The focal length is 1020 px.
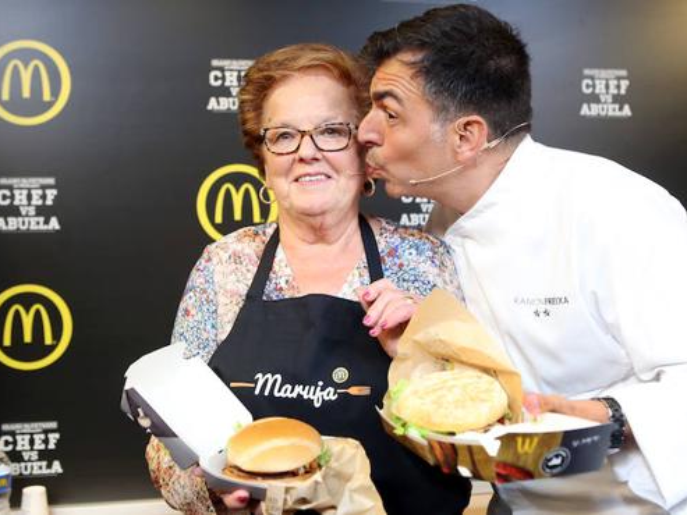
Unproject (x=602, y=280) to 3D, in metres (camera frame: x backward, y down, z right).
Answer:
(-1.62, 0.04, 0.41)

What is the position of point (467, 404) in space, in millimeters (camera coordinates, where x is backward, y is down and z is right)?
(-1417, 205, 173)

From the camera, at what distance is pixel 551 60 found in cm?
324

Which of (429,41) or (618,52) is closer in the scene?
(429,41)

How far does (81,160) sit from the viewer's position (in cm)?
299

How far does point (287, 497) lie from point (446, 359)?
0.33m

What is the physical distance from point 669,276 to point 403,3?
1.86 metres

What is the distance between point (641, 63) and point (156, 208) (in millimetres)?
1633

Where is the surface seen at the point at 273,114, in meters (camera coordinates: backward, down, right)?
(-1.82, -0.26, -0.12)

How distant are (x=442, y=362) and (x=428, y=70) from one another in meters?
0.51

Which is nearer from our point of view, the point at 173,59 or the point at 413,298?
the point at 413,298

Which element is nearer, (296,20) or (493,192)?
(493,192)

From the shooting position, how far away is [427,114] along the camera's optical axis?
69.6 inches

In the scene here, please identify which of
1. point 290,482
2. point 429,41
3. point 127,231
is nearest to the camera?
point 290,482

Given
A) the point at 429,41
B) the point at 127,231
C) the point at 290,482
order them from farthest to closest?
1. the point at 127,231
2. the point at 429,41
3. the point at 290,482

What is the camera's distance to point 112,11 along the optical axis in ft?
9.83

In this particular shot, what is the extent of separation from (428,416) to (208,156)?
1.78 metres

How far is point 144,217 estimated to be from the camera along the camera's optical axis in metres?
3.01

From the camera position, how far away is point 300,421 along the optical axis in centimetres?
166

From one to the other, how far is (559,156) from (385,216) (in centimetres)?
141

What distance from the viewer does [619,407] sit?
1463 mm

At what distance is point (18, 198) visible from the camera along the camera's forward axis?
2949 millimetres

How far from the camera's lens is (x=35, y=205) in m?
2.96
